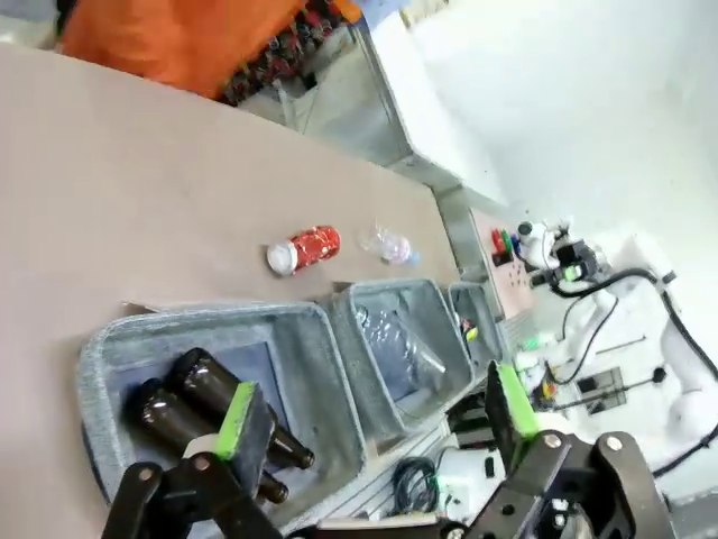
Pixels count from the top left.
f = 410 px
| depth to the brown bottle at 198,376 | 34.8 centimeters |
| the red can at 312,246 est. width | 4.6 centimeters |
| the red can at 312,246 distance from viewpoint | 57.8 centimeters |
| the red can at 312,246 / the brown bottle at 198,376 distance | 27.8 centimeters |
